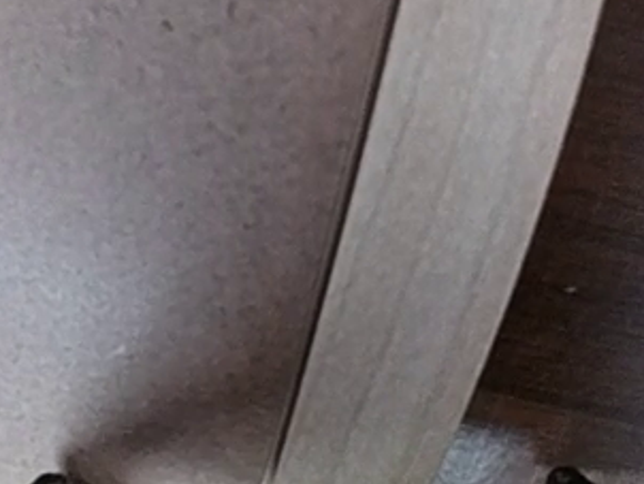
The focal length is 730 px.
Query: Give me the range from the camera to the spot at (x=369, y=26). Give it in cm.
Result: About 6.9 centimetres.
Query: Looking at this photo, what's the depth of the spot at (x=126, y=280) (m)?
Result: About 0.084 metres.
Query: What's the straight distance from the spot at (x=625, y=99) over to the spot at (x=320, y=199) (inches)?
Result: About 1.6 inches.
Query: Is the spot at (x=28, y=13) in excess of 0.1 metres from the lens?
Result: No.
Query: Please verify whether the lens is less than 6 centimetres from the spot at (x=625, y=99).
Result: No.
